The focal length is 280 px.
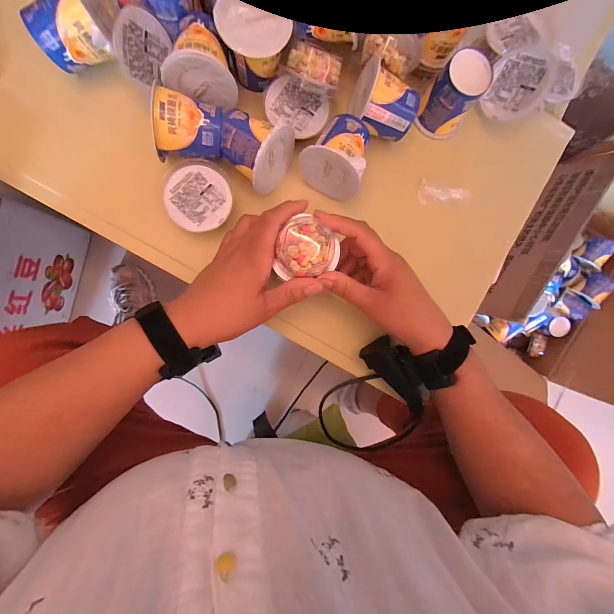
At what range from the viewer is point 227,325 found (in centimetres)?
24.8

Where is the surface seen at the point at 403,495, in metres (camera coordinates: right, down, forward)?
(0.082, 0.160, 0.239)

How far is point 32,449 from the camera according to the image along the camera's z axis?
7.58 inches

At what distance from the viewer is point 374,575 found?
16.6 centimetres

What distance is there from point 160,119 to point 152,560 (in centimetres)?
33.0

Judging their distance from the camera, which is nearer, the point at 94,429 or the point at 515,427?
the point at 94,429

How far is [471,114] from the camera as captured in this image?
341 mm

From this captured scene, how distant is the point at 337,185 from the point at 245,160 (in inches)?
3.86

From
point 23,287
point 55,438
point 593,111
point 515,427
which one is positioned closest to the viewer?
point 55,438

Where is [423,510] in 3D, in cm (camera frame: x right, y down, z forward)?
(9.5, 16.5, 22.7)

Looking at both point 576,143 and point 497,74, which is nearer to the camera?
point 497,74

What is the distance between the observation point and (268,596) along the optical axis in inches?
6.01

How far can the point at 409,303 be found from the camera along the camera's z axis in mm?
257

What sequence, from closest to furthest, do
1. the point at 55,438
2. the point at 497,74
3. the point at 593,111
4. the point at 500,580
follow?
the point at 500,580 < the point at 55,438 < the point at 497,74 < the point at 593,111

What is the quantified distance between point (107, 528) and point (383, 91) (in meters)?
0.414

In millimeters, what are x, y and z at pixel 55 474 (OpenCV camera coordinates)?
(-188, 125, 209)

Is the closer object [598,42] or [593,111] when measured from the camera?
[598,42]

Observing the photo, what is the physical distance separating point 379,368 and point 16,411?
300mm

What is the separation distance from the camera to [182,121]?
10.20 inches

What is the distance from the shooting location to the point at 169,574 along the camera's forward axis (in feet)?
0.517

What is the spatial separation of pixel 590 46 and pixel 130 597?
713mm

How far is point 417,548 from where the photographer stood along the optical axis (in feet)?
0.609

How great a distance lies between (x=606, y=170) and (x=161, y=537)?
83.6 cm
